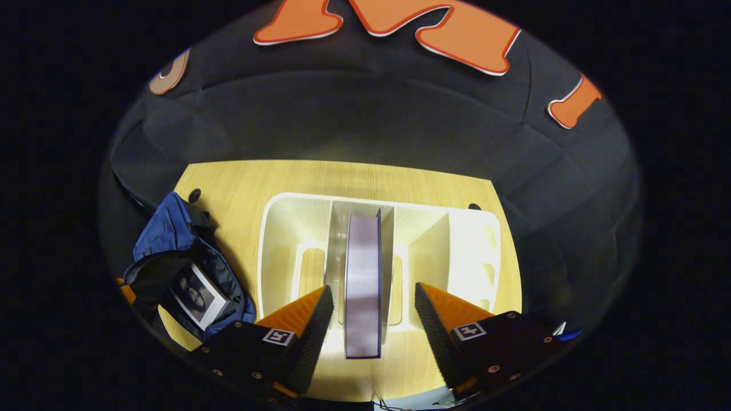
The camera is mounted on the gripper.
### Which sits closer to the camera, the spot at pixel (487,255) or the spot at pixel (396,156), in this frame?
The spot at pixel (487,255).

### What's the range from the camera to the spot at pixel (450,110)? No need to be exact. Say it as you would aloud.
Two hundred seventy-two millimetres.

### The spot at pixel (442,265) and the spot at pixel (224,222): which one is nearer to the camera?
The spot at pixel (442,265).

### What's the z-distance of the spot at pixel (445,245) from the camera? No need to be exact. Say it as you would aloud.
Two hundred fifty-one millimetres.

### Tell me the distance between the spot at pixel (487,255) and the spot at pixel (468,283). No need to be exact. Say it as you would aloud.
Sixty-one millimetres.

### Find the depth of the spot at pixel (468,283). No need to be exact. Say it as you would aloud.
Two hundred twenty-five millimetres.

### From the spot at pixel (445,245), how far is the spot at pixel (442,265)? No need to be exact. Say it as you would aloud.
Thirty-six millimetres.

